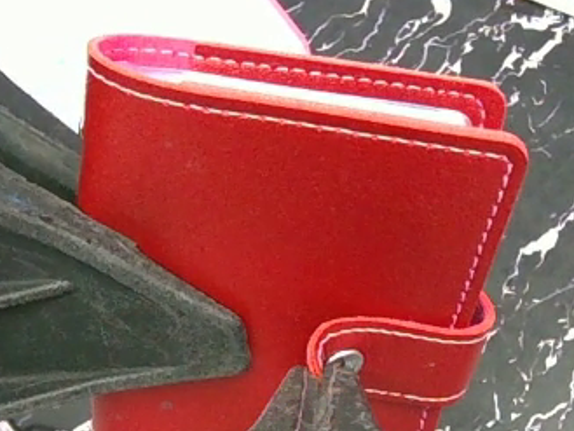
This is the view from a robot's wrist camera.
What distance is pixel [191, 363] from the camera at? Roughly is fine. around 6 inches
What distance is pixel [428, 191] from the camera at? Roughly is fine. around 5 inches
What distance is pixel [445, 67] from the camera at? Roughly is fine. around 24 inches
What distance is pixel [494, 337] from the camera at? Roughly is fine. around 19 inches
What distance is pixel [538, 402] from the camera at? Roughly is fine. around 17 inches
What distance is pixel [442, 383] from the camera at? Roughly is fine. around 6 inches
